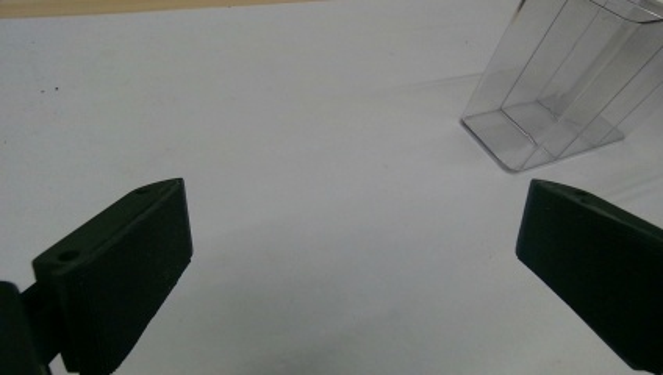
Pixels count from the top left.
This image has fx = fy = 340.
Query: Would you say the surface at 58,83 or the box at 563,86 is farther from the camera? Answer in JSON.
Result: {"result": "surface at 58,83"}
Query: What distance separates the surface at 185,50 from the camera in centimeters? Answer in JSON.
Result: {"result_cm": 27.0}
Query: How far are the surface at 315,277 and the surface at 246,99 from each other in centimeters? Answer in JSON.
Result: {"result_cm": 14.2}
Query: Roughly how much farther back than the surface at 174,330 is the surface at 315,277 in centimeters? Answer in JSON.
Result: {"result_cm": 2.3}
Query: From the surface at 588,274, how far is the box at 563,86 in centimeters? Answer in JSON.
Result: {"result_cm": 15.2}
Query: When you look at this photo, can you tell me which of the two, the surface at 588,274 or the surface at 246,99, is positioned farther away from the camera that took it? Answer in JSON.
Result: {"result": "surface at 246,99"}
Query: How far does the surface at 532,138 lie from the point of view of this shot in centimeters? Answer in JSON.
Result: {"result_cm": 21.7}
